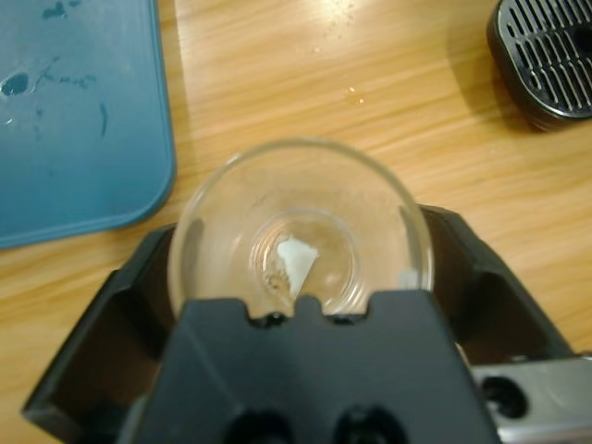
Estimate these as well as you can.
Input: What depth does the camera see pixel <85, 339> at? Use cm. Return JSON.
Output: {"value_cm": 6.1}
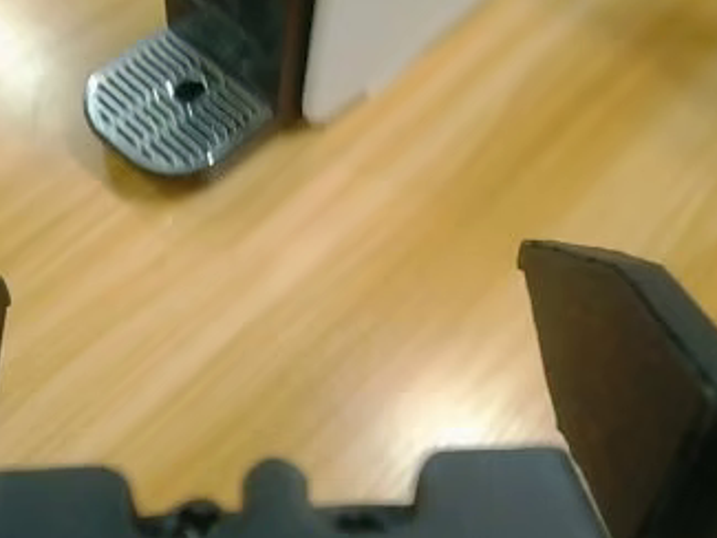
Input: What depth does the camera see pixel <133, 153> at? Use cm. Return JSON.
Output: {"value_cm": 31.8}
